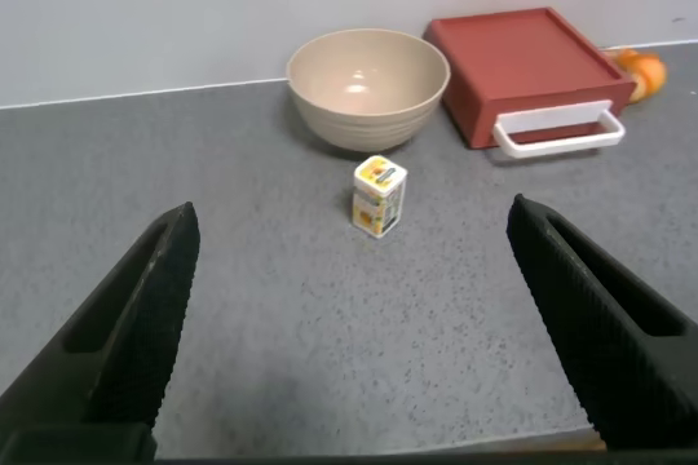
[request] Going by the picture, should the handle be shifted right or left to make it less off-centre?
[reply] Left.
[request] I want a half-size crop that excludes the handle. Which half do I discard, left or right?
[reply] Right.
